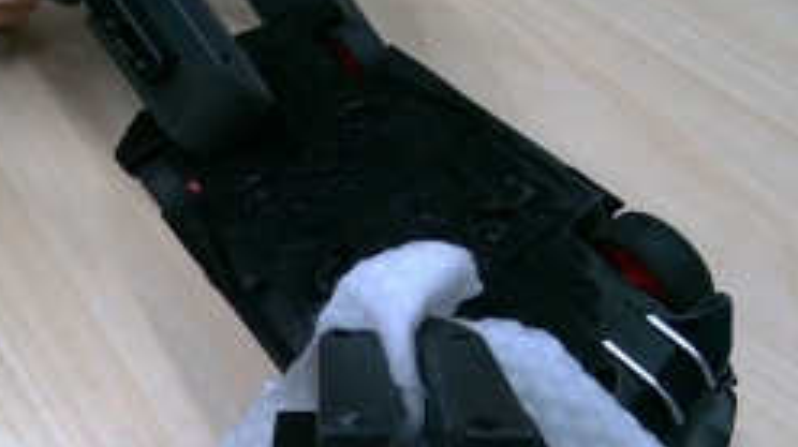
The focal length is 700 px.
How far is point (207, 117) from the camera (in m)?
0.143
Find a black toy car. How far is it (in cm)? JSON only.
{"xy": [400, 178], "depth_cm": 14.1}
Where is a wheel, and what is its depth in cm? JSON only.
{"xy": [651, 258], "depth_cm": 10.0}
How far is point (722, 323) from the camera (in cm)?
10.0
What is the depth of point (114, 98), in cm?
21.7
